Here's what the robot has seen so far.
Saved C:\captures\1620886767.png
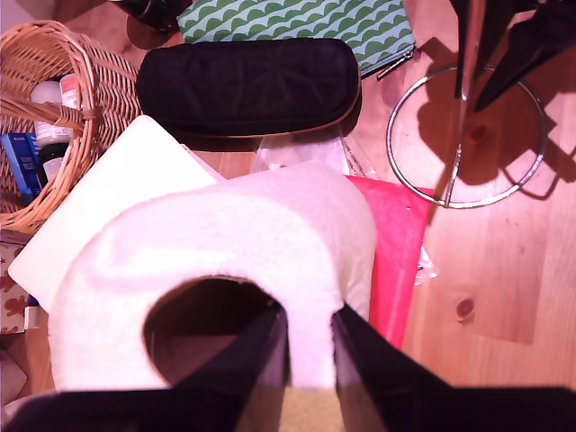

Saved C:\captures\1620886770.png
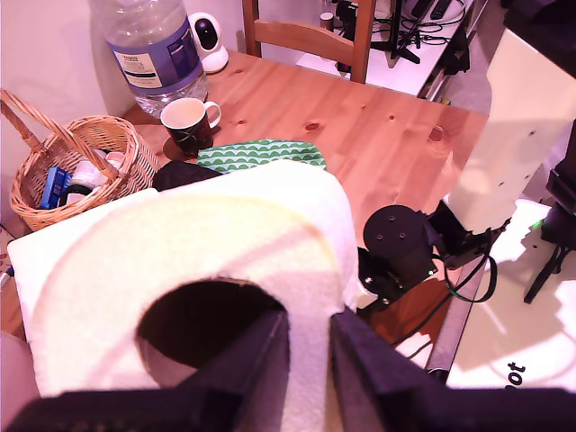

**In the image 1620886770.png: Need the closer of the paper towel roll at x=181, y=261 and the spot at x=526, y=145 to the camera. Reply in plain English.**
The paper towel roll at x=181, y=261 is closer to the camera.

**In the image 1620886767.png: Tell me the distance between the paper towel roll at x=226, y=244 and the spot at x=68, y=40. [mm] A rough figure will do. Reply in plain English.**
Around 383 mm.

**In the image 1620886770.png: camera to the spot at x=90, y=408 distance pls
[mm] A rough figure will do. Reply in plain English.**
Roughly 56 mm from the viewpoint.

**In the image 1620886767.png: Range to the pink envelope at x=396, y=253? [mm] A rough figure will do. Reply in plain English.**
About 385 mm.

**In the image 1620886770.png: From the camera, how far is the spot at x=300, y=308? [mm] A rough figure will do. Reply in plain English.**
That's 114 mm.

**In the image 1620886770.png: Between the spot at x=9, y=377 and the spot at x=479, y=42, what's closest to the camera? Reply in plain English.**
The spot at x=9, y=377 is nearer.

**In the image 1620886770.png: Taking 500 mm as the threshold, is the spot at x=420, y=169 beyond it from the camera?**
yes

